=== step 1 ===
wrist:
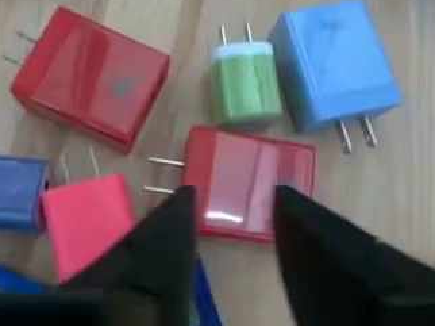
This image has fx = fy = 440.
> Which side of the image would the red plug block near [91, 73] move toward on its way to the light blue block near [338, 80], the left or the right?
right
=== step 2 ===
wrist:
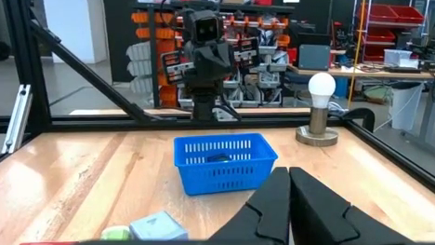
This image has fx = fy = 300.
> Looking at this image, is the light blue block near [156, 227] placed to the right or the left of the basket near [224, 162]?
left
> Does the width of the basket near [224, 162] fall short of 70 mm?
no
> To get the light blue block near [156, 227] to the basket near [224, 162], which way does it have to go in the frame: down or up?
up
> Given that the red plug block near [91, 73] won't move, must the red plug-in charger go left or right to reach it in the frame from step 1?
left
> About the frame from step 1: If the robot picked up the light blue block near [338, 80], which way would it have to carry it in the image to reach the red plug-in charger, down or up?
down
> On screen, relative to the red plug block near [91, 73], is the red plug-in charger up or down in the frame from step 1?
down
